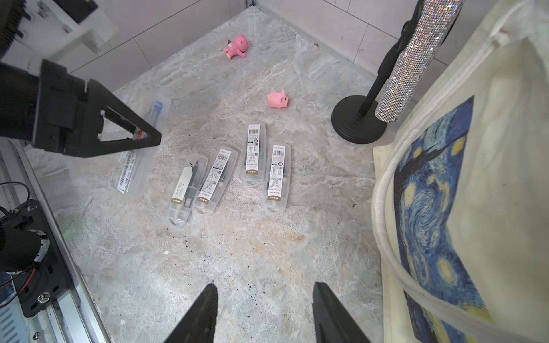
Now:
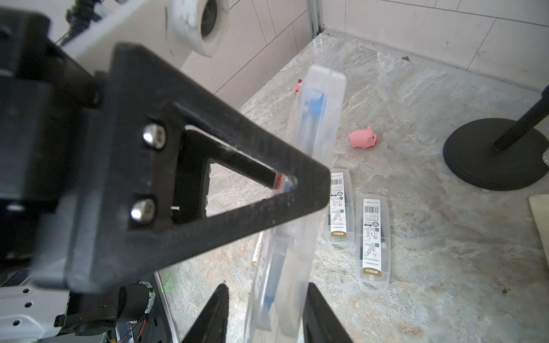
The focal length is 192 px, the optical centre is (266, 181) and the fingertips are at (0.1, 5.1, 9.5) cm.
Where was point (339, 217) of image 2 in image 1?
[253, 159]
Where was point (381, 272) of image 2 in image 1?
[281, 198]
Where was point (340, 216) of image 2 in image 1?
[254, 158]
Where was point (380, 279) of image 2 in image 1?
[280, 203]
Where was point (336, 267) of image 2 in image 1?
[248, 200]
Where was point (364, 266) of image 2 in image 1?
[269, 194]
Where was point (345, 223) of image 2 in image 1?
[258, 163]
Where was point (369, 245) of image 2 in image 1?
[273, 179]
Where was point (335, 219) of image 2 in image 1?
[250, 160]
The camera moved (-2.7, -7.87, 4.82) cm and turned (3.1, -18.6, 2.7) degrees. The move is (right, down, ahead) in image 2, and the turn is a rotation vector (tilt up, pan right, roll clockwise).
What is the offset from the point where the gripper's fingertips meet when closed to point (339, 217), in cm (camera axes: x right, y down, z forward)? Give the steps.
Same point in image 1: (253, 159)
Lens distortion: small, but non-square pixels can throw off triangulation
Depth by eye ≈ 33.1 cm
Right of the camera ≈ 12.6 cm
Down from the camera ≈ 5.7 cm
From the fingertips = (right, down, depth) − fingertips = (12.6, 5.7, 33.1) − (0.1, 5.1, 9.5) = (12.5, 0.6, 23.6) cm
Between the fingers? no
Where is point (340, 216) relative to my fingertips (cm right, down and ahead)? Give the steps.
Same point in image 1: (254, 158)
Lens distortion: small, but non-square pixels can throw off triangulation
Depth by eye ≈ 33.1 cm
Right of the camera ≈ 12.8 cm
Down from the camera ≈ 5.7 cm
From the fingertips = (right, down, depth) − fingertips = (12.8, 5.7, 33.1) − (0.1, 5.1, 9.5) = (12.7, 0.6, 23.6) cm
Between the fingers? no
